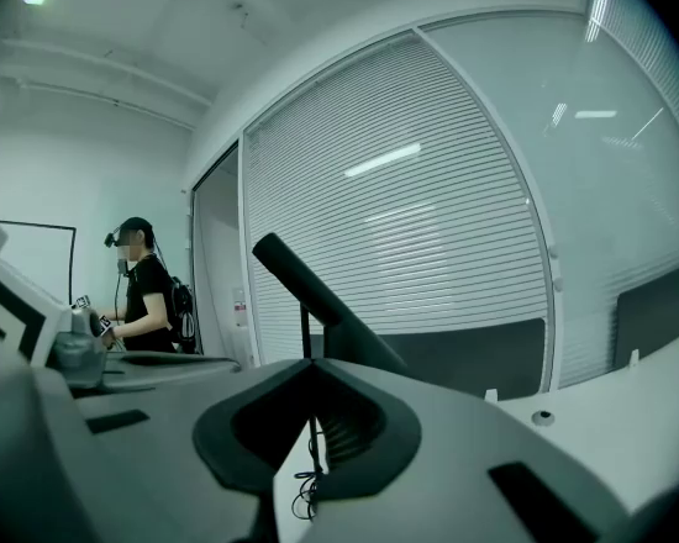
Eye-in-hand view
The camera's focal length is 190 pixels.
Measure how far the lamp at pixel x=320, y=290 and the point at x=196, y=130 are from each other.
It's about 101.8 inches.
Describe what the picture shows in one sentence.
A wide-angle view from a gripper shows a person in black clothes with a cap, head-mounted gear and a backpack standing at the left, near a glass wall with horizontal blinds.
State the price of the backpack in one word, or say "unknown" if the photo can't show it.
Unknown
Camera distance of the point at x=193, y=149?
Somewhere near 56.4 inches.
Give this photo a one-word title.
Office
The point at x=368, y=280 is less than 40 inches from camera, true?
yep
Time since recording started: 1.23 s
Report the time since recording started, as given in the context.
1.23 s
